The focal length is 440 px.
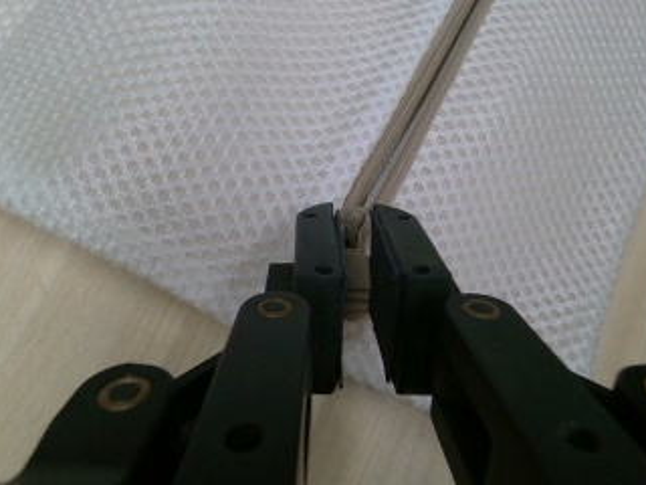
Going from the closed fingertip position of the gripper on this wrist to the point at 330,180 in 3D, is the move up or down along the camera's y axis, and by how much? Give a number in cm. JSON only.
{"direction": "up", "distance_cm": 2.0}

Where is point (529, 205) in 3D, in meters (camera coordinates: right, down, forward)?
(0.067, -0.012, 0.142)

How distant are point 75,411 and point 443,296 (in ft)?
0.191

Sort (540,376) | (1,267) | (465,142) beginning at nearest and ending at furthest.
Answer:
(540,376) → (1,267) → (465,142)

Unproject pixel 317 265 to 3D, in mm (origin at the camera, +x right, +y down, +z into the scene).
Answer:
(-1, 4, 81)

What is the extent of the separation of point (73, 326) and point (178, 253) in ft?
0.108

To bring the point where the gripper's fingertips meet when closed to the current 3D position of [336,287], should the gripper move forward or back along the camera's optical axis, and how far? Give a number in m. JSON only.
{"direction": "back", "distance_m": 0.034}

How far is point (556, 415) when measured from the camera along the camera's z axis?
2.02 inches

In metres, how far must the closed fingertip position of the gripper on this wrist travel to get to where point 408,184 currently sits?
0.034

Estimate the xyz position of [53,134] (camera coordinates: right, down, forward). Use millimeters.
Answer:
(-77, -31, 124)

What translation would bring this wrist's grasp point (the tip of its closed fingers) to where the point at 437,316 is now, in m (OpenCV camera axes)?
(0.011, 0.011, -0.033)

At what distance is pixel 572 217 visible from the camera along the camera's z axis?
144mm

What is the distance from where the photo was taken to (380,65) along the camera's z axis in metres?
0.143

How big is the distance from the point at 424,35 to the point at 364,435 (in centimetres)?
12.8

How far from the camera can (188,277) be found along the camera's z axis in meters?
0.123

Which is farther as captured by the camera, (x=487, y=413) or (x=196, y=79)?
(x=196, y=79)

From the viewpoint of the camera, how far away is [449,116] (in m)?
0.142

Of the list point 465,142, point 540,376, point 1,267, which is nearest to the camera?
point 540,376

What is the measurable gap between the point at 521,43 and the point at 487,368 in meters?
0.136

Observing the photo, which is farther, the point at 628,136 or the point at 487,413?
the point at 628,136

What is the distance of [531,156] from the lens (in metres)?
0.145

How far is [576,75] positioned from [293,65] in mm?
101

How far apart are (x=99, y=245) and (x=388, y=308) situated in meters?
0.083

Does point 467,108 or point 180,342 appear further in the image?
point 467,108

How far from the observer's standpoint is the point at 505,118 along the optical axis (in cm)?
14.6

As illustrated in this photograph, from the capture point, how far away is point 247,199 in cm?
12.8

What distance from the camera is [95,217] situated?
122mm
